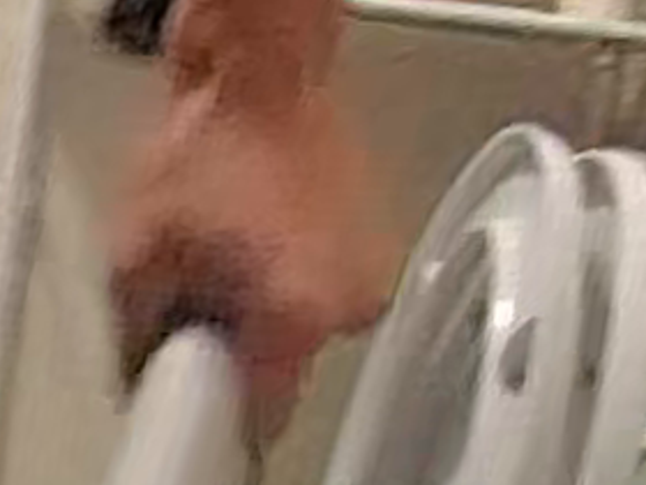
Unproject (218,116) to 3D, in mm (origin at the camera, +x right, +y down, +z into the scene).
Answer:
(-32, -39, 524)

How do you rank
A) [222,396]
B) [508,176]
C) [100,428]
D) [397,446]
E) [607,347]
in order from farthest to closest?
[100,428]
[397,446]
[508,176]
[607,347]
[222,396]

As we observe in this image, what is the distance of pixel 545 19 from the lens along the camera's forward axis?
1.378 m

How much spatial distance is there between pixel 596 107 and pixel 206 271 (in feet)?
3.241

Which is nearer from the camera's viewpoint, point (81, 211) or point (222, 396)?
point (222, 396)

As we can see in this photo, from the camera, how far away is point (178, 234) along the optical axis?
1.751 feet

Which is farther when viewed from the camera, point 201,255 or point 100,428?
point 100,428

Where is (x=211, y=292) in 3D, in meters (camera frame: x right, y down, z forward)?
(-0.035, 0.015, 0.525)

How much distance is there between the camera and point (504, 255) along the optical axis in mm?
871

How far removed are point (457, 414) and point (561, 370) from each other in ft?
0.952

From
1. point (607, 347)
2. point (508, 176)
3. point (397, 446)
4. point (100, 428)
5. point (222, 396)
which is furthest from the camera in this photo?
point (100, 428)

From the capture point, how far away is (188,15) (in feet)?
1.750

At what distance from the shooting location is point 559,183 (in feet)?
2.901

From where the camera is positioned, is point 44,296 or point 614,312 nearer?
point 614,312

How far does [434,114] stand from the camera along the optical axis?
1563 millimetres

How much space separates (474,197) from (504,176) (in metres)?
0.022

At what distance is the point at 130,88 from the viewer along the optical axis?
56.50 inches

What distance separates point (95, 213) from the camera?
4.666 feet

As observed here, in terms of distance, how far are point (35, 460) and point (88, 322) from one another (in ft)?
0.400

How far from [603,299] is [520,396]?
0.067 m

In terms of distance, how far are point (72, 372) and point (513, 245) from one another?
59.8 cm

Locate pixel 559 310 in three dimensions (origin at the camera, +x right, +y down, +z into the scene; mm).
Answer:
(109, 32, 807)

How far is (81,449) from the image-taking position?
1345mm
